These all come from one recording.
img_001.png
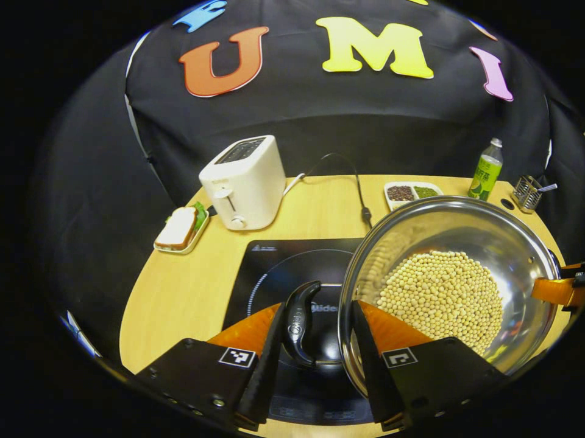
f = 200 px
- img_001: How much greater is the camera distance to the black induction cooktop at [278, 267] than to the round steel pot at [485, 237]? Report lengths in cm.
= 12.8
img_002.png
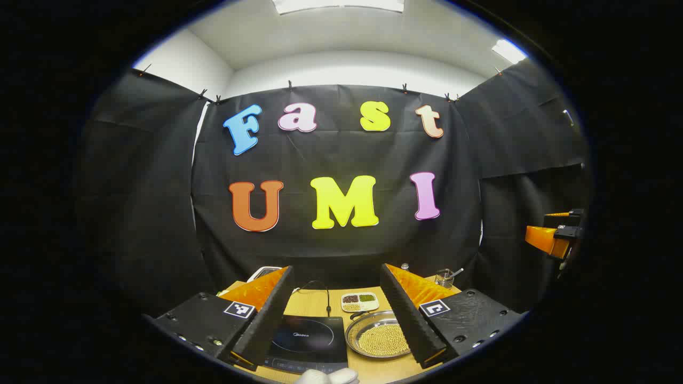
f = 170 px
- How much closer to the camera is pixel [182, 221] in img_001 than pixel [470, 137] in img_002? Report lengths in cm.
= 38.0
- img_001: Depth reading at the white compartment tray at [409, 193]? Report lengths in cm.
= 39.1
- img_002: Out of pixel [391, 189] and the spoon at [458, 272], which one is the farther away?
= pixel [391, 189]
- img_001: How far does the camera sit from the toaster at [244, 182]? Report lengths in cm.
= 32.8
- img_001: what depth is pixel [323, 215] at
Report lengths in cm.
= 40.9
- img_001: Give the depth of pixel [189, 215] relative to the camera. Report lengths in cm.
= 42.4
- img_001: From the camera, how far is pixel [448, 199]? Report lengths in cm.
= 16.2
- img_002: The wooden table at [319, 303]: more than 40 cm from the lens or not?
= Yes
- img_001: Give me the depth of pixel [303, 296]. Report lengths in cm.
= 13.3
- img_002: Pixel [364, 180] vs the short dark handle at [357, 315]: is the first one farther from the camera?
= Yes
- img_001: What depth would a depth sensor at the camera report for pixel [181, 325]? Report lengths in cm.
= 25.3
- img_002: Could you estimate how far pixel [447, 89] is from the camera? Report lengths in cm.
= 89.5
